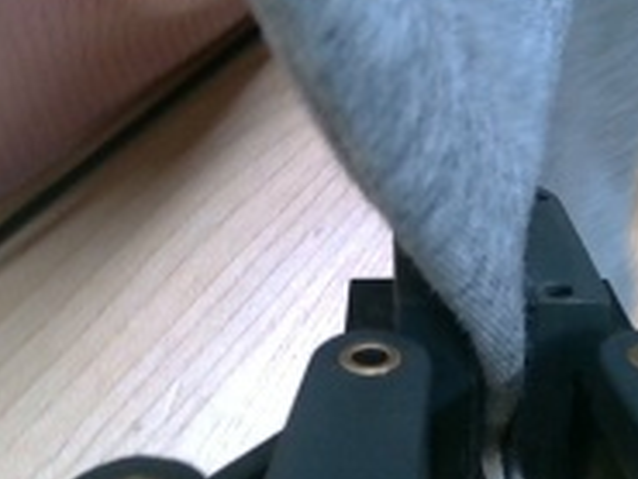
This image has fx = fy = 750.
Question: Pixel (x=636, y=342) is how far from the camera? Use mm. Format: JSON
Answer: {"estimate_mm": 73}

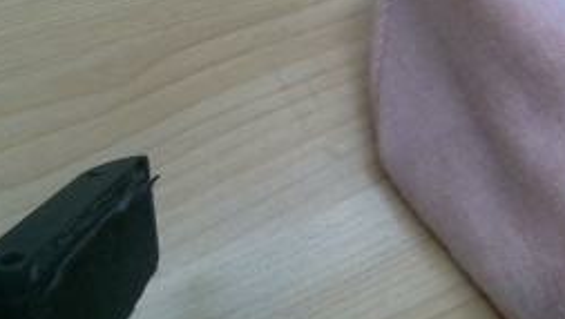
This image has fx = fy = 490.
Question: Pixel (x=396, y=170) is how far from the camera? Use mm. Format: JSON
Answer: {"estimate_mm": 158}

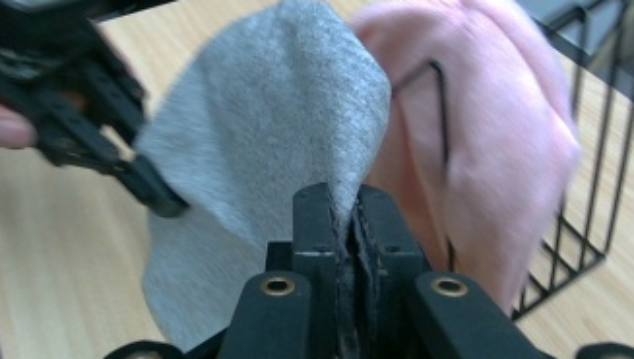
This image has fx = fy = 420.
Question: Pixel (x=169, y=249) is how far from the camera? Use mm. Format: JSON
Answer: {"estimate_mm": 232}

